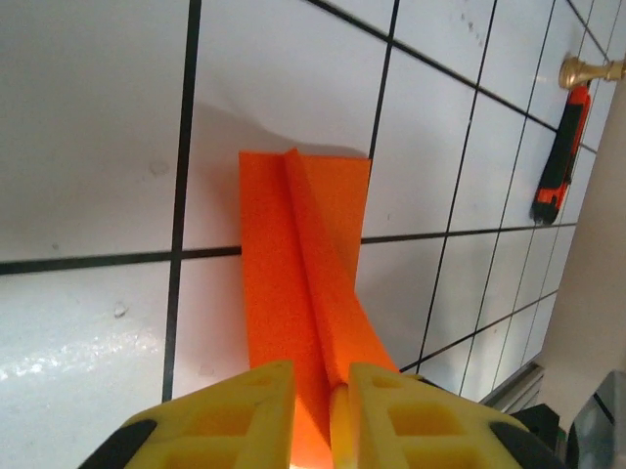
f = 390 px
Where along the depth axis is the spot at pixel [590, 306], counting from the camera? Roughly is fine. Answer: About 0.59 m.
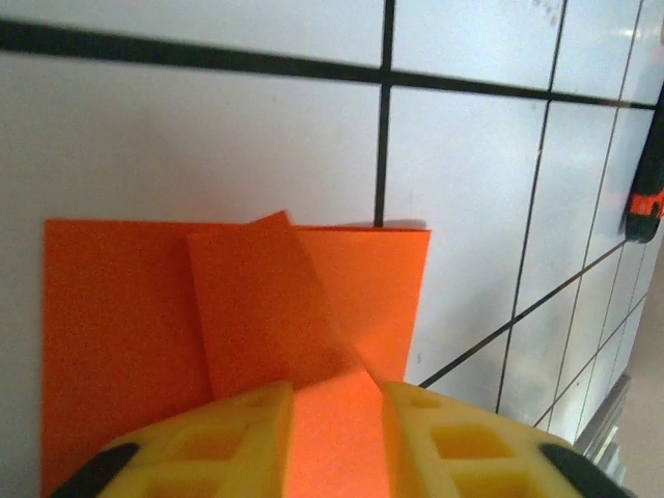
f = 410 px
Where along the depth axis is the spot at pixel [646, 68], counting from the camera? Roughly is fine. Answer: About 0.25 m.
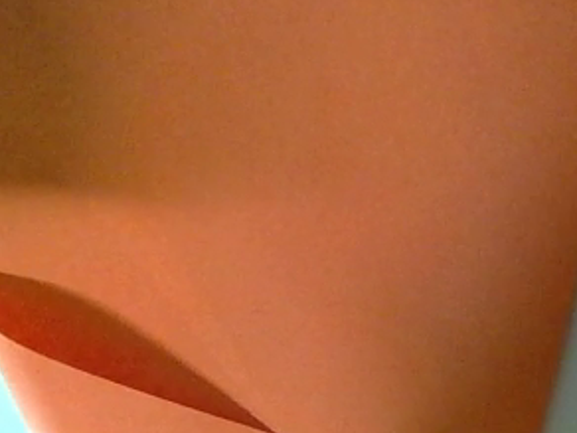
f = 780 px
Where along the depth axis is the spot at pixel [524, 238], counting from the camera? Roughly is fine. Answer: About 0.08 m.
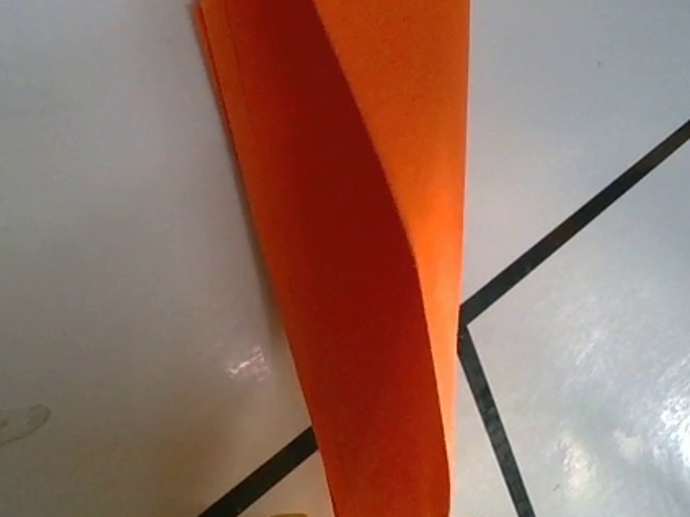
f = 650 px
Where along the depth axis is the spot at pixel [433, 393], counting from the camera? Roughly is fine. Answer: About 0.08 m.
